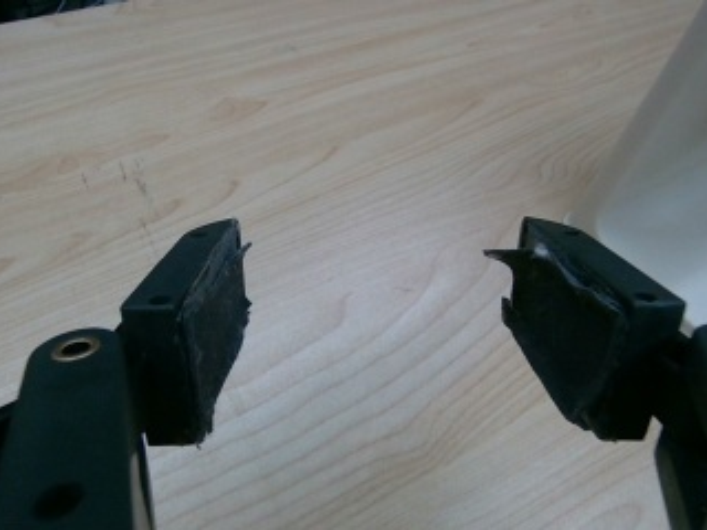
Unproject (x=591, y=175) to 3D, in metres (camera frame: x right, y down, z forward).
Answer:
(0.144, -0.054, 0.291)

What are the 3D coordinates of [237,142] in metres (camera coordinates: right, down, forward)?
(-0.071, -0.075, 0.291)

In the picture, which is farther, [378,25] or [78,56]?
[378,25]

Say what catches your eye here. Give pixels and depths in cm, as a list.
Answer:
- stand [688, 208]: 25.8 cm

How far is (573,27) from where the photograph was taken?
0.40 metres

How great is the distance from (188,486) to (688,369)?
165 millimetres

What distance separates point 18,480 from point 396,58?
361mm

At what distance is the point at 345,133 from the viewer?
30.2cm

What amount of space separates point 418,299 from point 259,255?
8.2cm

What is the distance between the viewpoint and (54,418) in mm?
60

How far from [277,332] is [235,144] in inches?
5.23

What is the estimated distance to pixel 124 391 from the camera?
2.55 inches

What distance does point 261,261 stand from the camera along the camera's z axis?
238 mm

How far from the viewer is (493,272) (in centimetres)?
24.2

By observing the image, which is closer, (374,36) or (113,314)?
(113,314)

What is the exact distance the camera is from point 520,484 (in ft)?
0.60

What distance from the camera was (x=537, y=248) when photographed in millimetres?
102

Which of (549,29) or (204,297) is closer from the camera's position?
(204,297)
